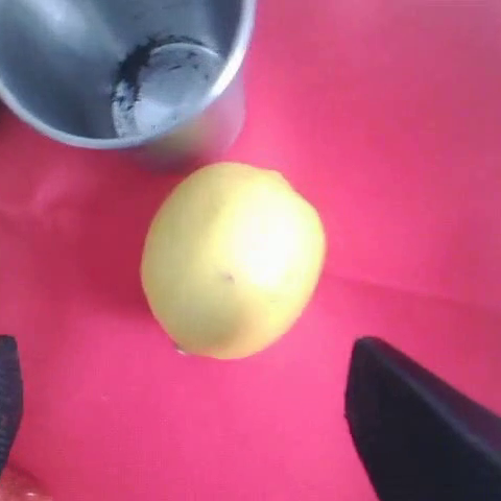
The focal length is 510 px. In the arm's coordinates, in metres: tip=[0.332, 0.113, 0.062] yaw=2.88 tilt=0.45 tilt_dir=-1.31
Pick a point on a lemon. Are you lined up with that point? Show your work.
Lemon: pixel (232, 256)
Going straight down, the gripper lands at: (212, 345)
Error right in the picture: about 0.006 m
Error up in the picture: about 0.028 m
Picture right, in the arm's axes = (cos(yaw), sin(yaw)) = (cos(2.88), sin(2.88)) = (-0.966, 0.259)
Picture up, in the arm's axes = (-sin(yaw), cos(yaw)) = (-0.259, -0.966)
Move = error right * picture right + error up * picture up = 0.006 * (-0.966, 0.259) + 0.028 * (-0.259, -0.966) = (-0.013, -0.025) m
New position = tip + move = (0.332, 0.113) + (-0.013, -0.025) = (0.319, 0.088) m
Distance to move = sqrt((-0.013)^2 + (-0.025)^2) = 0.028 m
Lined up (within 0.02 m)? 0.028 >= 0.02, so no
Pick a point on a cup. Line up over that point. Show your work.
Cup: pixel (123, 63)
Going straight down, the gripper lands at: (212, 345)
Error right in the picture: about -0.048 m
Error up in the picture: about 0.106 m
Picture right, in the arm's axes = (cos(yaw), sin(yaw)) = (cos(2.88), sin(2.88)) = (-0.966, 0.259)
Picture up, in the arm's axes = (-sin(yaw), cos(yaw)) = (-0.259, -0.966)
Move = error right * picture right + error up * picture up = -0.048 * (-0.966, 0.259) + 0.106 * (-0.259, -0.966) = (0.019, -0.115) m
New position = tip + move = (0.332, 0.113) + (0.019, -0.115) = (0.351, -0.002) m
Distance to move = sqrt(0.019^2 + (-0.115)^2) = 0.117 m
Lined up already (within 0.02 m)? 0.117 >= 0.02, so no
